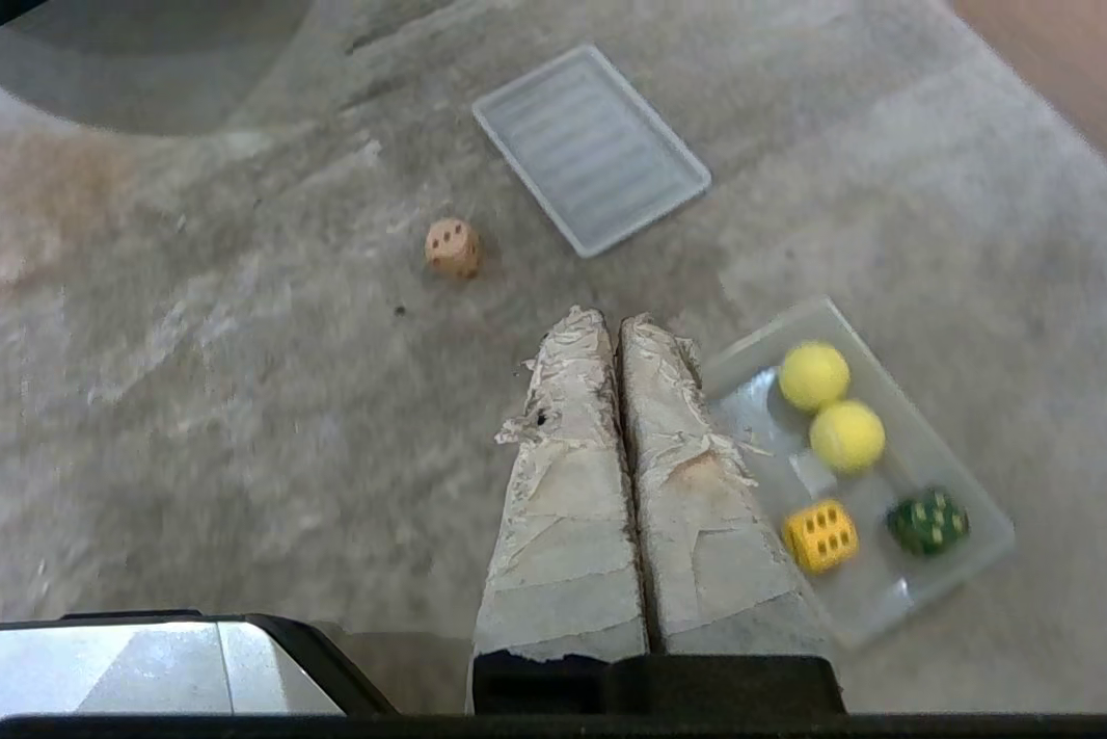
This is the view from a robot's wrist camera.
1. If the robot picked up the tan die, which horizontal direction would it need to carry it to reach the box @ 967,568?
right
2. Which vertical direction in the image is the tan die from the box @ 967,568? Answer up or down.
up
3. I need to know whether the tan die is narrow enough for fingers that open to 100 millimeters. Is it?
yep
